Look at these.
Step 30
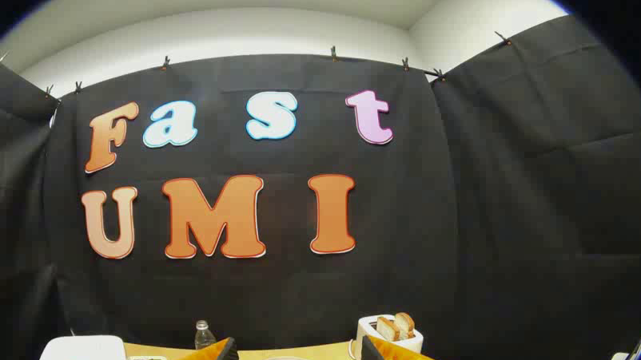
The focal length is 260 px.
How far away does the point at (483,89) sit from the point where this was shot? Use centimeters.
roughly 86.2cm

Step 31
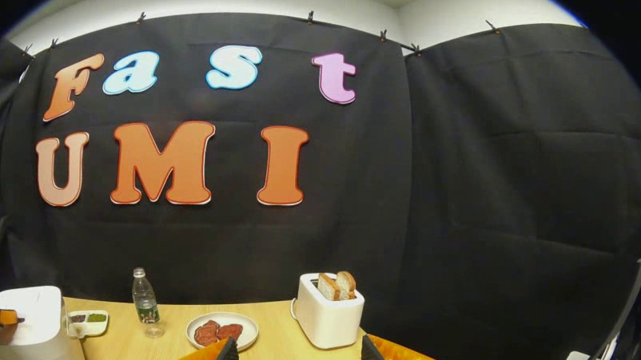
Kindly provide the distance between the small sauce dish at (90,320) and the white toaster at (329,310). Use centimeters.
roughly 71.8cm

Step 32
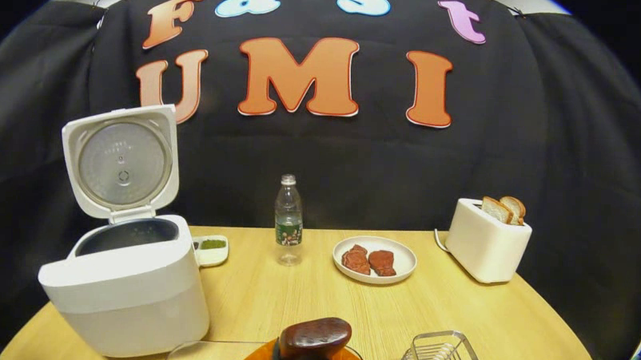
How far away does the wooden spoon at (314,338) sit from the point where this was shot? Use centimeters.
roughly 8.9cm

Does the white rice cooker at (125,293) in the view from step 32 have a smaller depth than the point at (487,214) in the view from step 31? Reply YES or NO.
YES

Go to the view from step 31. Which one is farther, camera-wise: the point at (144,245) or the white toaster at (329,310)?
the point at (144,245)

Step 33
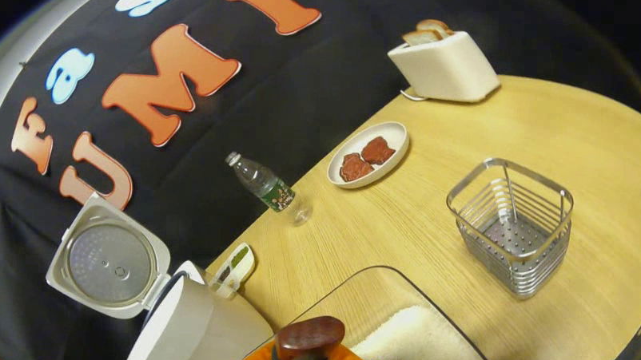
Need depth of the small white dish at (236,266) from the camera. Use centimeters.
roughly 58.2cm

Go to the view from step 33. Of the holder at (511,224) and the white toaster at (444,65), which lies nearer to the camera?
the holder

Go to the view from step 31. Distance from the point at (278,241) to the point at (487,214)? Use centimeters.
roughly 73.8cm

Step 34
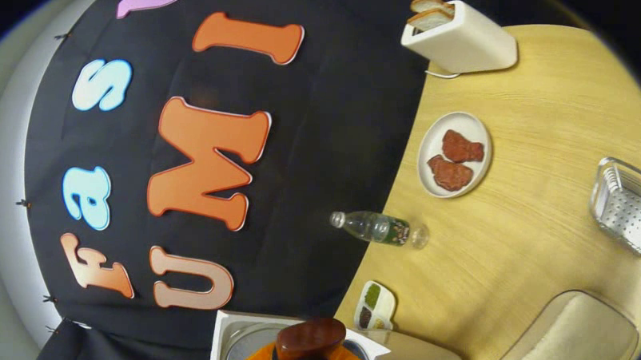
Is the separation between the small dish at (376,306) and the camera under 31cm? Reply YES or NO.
NO

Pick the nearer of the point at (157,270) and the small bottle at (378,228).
the small bottle at (378,228)

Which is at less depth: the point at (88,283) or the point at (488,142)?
the point at (488,142)

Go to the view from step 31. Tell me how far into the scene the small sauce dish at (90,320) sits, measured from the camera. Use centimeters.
roughly 40.2cm

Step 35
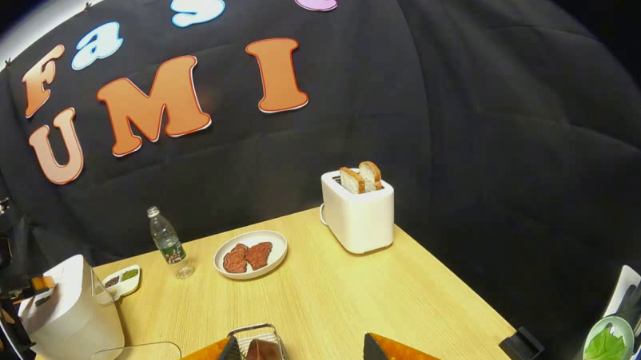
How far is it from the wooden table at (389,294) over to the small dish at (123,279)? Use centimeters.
roughly 74.4cm

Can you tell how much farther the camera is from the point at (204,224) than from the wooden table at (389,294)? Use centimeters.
roughly 42.0cm

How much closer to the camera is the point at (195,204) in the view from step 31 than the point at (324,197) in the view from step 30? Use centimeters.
14.7cm

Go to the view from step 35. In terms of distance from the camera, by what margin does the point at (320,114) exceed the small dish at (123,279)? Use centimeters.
roughly 30.2cm

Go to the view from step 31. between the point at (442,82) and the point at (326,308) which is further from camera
the point at (442,82)

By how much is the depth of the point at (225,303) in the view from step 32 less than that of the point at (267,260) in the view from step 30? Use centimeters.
44.9cm

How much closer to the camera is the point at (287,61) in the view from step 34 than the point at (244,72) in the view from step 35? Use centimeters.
10.4cm

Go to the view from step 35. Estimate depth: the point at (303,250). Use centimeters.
roughly 61.0cm

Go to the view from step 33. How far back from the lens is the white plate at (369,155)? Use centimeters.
roughly 54.2cm

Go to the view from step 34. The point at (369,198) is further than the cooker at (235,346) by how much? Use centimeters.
roughly 42.5cm

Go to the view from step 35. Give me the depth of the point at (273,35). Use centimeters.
roughly 73.4cm

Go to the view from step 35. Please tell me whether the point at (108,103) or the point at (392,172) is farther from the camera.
the point at (392,172)

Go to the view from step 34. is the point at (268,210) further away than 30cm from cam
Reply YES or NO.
YES

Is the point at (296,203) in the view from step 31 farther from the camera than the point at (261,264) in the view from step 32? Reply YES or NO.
YES

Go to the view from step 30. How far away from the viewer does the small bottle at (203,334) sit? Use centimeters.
roughly 48.6cm

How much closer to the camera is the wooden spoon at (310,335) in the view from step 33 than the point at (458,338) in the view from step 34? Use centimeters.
21.5cm

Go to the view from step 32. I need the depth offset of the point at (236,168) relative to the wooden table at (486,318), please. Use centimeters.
roughly 48.1cm

